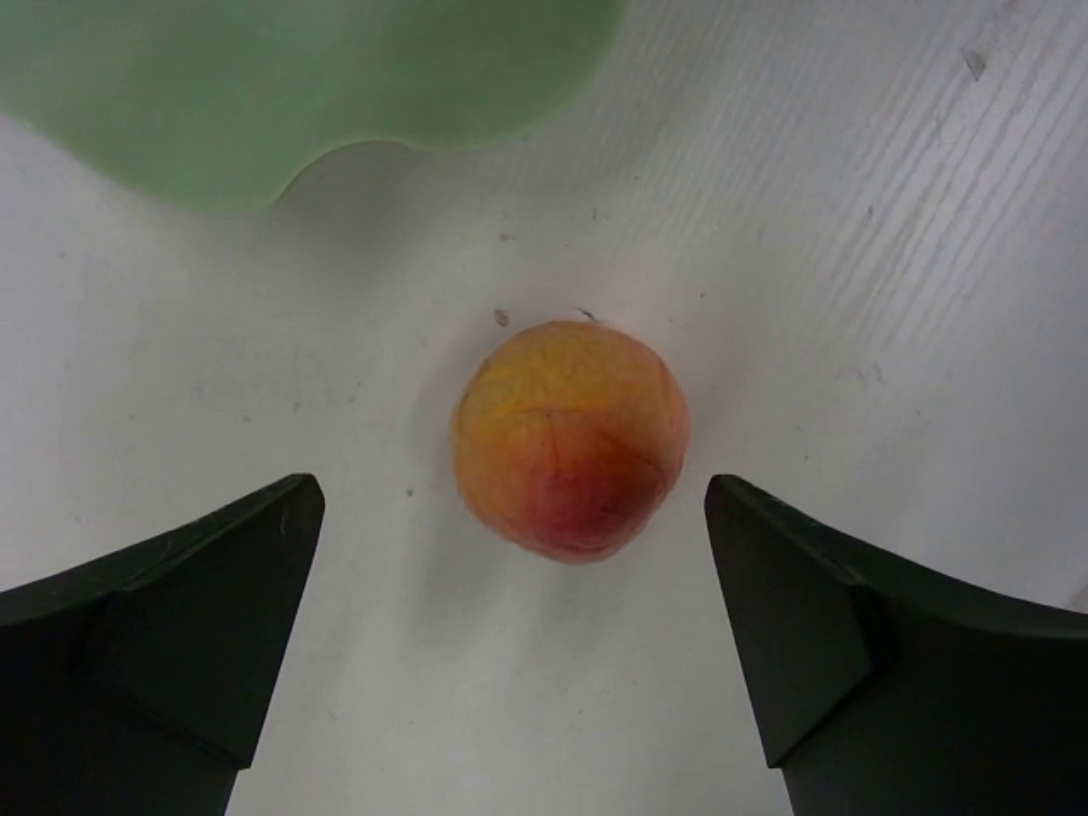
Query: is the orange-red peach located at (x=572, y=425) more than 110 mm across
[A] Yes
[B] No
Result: B
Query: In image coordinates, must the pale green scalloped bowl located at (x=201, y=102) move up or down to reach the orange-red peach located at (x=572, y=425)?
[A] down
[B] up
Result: A
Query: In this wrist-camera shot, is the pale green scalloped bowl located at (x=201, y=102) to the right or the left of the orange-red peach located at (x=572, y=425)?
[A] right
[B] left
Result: B
